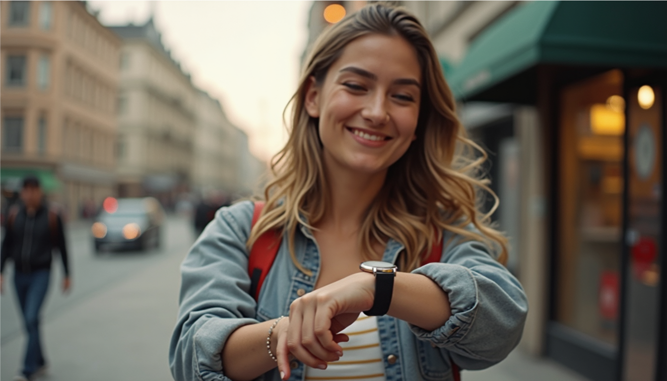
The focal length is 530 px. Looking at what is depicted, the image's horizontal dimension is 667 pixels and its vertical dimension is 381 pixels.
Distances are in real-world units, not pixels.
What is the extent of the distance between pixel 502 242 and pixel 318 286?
1.90 feet

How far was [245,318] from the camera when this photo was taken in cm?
135

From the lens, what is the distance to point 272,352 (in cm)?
120

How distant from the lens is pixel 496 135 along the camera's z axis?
8.30 m

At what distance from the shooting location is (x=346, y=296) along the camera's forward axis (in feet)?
3.48

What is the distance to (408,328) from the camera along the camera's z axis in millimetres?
1500

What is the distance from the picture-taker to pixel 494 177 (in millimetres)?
8445

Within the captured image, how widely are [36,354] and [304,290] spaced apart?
4577 mm

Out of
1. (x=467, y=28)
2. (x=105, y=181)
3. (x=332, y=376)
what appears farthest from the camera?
(x=467, y=28)

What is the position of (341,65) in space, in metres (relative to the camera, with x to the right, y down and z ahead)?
(0.02, -0.36, 1.52)

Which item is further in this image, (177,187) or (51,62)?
(177,187)

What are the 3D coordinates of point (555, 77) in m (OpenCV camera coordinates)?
(2.47, -1.26, 5.92)

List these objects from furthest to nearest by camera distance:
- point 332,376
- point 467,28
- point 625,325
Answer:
1. point 467,28
2. point 625,325
3. point 332,376

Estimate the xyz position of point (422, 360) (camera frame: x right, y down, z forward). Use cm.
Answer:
(25, 48, 149)

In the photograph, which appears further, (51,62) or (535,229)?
(535,229)

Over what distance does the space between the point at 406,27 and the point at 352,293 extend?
0.85 metres

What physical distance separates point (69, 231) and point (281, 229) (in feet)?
12.8

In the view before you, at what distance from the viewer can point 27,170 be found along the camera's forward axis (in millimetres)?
2295

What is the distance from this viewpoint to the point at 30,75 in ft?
7.66

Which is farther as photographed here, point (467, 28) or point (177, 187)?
point (177, 187)

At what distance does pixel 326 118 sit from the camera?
1.55 meters

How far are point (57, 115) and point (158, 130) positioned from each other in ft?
36.6

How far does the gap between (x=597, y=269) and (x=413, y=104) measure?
485 cm
